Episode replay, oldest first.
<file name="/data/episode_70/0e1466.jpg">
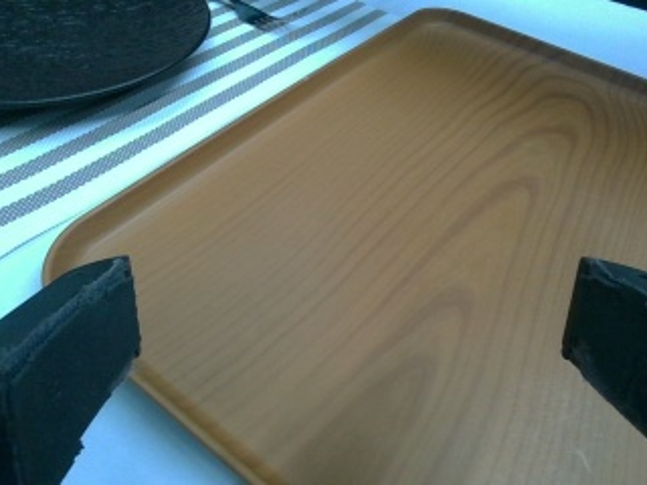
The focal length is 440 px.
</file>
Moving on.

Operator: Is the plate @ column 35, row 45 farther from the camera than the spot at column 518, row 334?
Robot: yes
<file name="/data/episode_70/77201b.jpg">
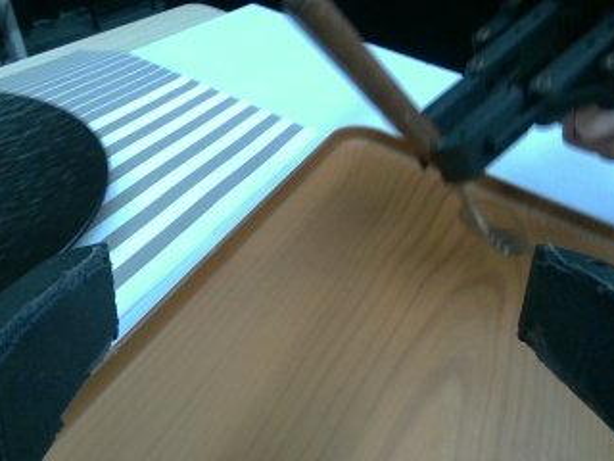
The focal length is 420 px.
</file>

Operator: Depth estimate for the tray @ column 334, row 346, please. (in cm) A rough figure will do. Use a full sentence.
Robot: Looking through the camera, the tray @ column 334, row 346 is about 21 centimeters away.
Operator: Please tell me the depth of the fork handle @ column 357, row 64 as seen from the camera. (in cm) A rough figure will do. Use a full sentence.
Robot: From where the picture was taken, the fork handle @ column 357, row 64 is about 15 centimeters away.
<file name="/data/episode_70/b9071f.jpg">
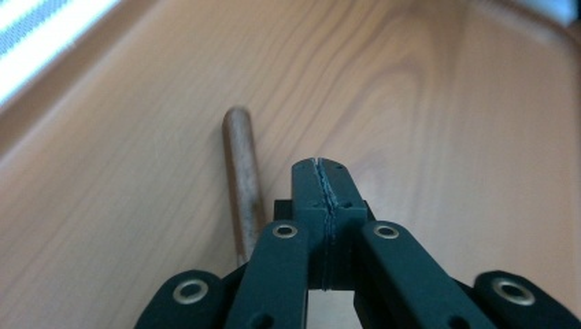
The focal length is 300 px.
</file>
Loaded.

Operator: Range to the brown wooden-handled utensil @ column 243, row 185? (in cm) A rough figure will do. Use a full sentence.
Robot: In camera coordinates, the brown wooden-handled utensil @ column 243, row 185 has a depth of 12 centimeters.
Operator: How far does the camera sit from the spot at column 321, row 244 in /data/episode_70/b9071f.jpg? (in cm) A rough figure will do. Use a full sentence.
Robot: As far as I can tell, the spot at column 321, row 244 in /data/episode_70/b9071f.jpg is 8 centimeters from the camera.
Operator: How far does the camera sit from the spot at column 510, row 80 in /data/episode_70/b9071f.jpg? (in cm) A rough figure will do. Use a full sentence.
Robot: The picture puts the spot at column 510, row 80 in /data/episode_70/b9071f.jpg at a depth of 18 centimeters.
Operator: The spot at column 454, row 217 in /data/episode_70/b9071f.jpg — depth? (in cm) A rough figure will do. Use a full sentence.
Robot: From the lens, the spot at column 454, row 217 in /data/episode_70/b9071f.jpg is about 14 centimeters away.
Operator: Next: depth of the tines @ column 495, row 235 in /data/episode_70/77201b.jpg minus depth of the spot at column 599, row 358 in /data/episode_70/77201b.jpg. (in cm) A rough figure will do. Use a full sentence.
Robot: The difference in camera distance, the tines @ column 495, row 235 in /data/episode_70/77201b.jpg minus the spot at column 599, row 358 in /data/episode_70/77201b.jpg, is 22 centimeters.
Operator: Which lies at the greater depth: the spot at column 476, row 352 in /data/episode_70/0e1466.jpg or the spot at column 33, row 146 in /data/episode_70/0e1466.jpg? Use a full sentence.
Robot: As for the spot at column 476, row 352 in /data/episode_70/0e1466.jpg and the spot at column 33, row 146 in /data/episode_70/0e1466.jpg, the farther away is the spot at column 33, row 146 in /data/episode_70/0e1466.jpg.
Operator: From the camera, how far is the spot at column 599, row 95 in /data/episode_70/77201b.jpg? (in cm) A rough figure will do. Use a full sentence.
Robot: From the lens, the spot at column 599, row 95 in /data/episode_70/77201b.jpg is about 16 centimeters away.
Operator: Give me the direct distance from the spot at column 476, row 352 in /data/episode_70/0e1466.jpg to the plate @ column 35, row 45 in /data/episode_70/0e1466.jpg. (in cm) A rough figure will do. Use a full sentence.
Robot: As the crow flies, the spot at column 476, row 352 in /data/episode_70/0e1466.jpg to the plate @ column 35, row 45 in /data/episode_70/0e1466.jpg is 31 centimeters.
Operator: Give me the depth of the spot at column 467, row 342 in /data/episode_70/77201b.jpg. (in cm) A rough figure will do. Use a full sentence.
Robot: The depth at the spot at column 467, row 342 in /data/episode_70/77201b.jpg is 23 centimeters.
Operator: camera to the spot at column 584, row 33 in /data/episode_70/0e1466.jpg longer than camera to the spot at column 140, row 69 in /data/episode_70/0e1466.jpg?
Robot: yes
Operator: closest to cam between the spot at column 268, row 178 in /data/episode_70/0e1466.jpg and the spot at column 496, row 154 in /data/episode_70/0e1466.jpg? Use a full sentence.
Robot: Depth-wise, of the spot at column 268, row 178 in /data/episode_70/0e1466.jpg and the spot at column 496, row 154 in /data/episode_70/0e1466.jpg, the nearer is the spot at column 268, row 178 in /data/episode_70/0e1466.jpg.
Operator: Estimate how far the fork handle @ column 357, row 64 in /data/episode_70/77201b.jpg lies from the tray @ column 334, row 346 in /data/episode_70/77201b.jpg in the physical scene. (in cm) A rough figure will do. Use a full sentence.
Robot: The fork handle @ column 357, row 64 in /data/episode_70/77201b.jpg lies at a distance from the tray @ column 334, row 346 in /data/episode_70/77201b.jpg of about 13 centimeters.
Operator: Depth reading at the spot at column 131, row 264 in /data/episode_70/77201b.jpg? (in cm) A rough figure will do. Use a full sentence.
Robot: The estimated depth of the spot at column 131, row 264 in /data/episode_70/77201b.jpg from the camera is 23 centimeters.
